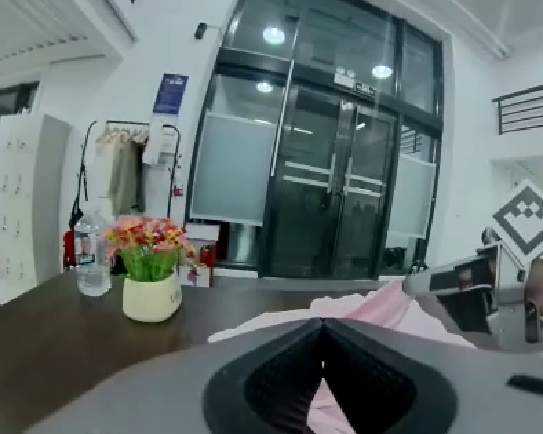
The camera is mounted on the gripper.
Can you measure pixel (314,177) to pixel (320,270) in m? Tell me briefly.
Best guess: 1.2 meters.
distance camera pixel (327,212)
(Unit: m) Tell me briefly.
Pixel (327,212) sits about 2.5 meters away.
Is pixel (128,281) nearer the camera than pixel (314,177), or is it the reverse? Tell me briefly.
The closer one is pixel (128,281).
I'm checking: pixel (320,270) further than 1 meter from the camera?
yes
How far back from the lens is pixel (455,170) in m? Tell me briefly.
Looks like 2.3 meters.
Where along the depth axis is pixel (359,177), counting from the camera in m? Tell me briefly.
Pixel (359,177) sits about 2.5 meters away.
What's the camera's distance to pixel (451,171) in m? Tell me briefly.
It's 2.3 meters away.
